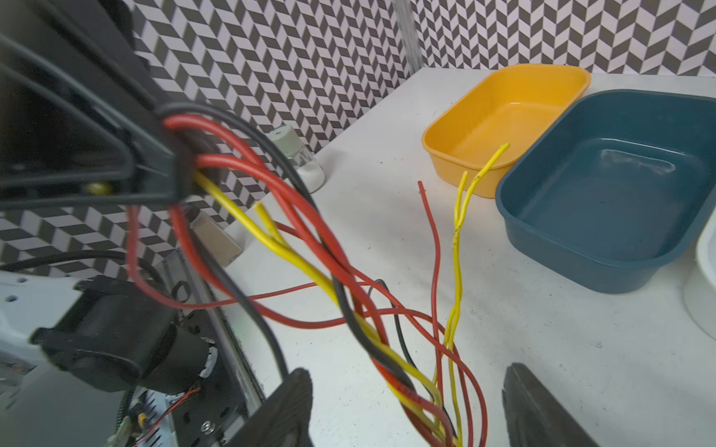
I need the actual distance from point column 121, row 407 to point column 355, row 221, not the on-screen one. 389 millimeters.
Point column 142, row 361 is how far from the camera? 296 millimeters.
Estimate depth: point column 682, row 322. 205 millimeters.
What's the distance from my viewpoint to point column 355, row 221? 512 millimeters.
